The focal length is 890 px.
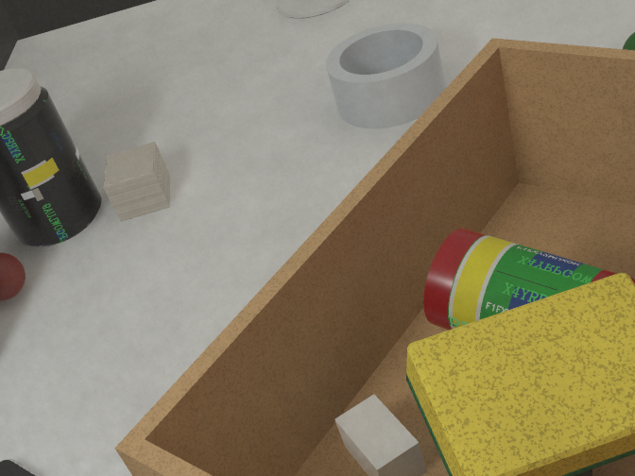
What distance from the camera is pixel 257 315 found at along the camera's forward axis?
0.466 meters

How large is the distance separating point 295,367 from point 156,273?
0.811 feet

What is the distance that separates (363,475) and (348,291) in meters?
0.106

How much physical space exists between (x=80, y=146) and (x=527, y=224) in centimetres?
48.5

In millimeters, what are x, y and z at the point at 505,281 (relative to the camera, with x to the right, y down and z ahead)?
(96, 22, 459)

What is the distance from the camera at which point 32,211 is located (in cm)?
75.5

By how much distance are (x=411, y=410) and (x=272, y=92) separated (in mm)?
446

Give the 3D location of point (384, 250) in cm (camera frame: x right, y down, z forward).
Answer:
(4.1, 0.8, 55.1)

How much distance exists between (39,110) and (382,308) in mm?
347

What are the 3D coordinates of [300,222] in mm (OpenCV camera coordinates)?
(-14, -13, 719)

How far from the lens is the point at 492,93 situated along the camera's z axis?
0.617 m

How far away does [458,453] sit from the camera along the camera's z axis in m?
0.363

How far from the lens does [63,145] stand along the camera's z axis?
0.754 m

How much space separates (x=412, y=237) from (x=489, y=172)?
3.94 inches

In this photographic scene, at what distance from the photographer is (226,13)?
3.526 feet

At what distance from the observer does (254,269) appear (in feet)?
2.257

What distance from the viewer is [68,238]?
0.784m

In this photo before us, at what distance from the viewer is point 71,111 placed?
38.63 inches
